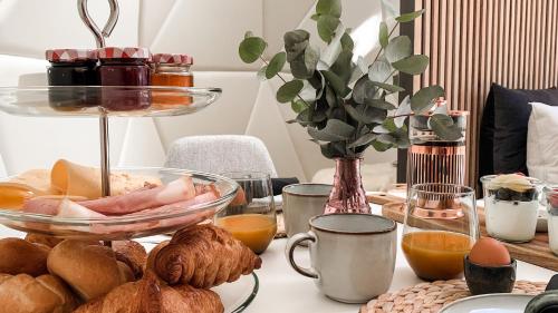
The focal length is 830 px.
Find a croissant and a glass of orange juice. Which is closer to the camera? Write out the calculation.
Croissant: pixel (204, 257), depth ~ 83.2 cm
Glass of orange juice: pixel (439, 230), depth ~ 97.6 cm
Depths: 83.2 < 97.6
Closer to the camera: croissant
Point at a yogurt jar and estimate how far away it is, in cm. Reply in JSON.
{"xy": [511, 206], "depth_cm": 112.9}
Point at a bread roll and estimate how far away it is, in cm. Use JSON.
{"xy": [88, 267], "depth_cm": 80.0}
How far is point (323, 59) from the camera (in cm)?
106.8
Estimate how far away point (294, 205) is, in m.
1.143
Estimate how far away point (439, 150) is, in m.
1.346
